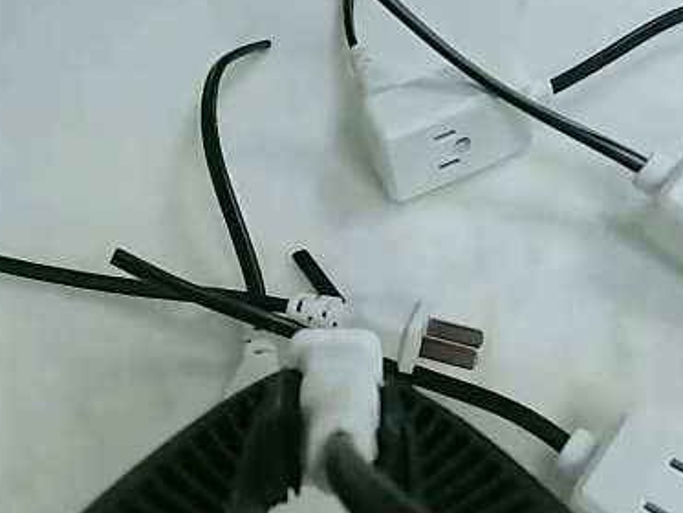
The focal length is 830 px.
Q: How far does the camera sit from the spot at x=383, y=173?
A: Maybe 9.9 inches.
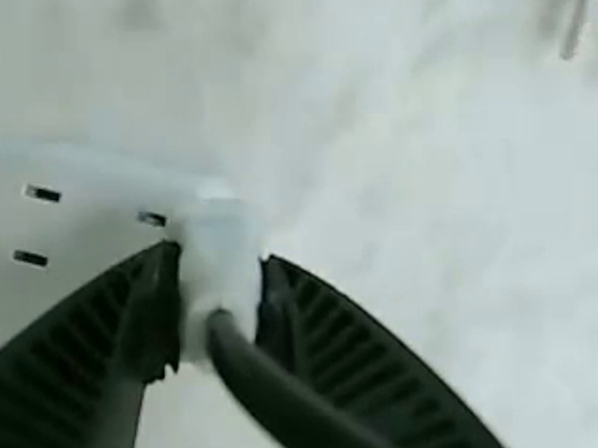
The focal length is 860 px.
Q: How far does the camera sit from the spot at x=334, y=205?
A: Maybe 6.8 inches.
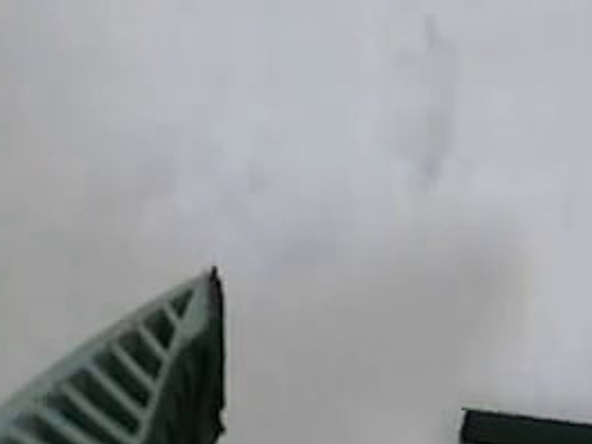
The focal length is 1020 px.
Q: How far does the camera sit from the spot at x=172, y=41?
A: Maybe 6.1 inches.
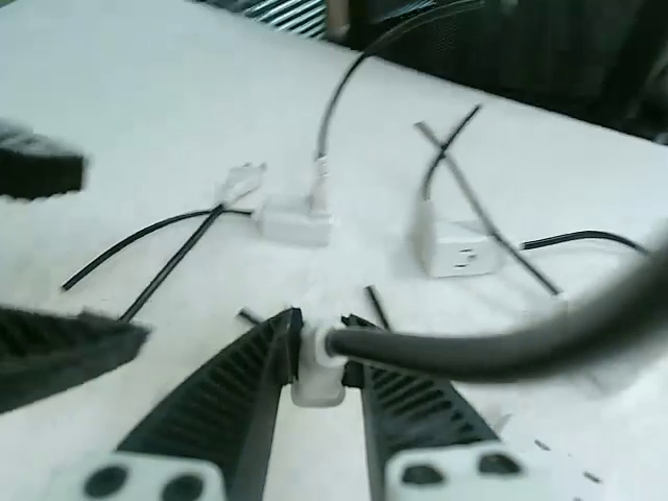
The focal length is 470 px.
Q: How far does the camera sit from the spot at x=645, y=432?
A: Maybe 8.7 inches.
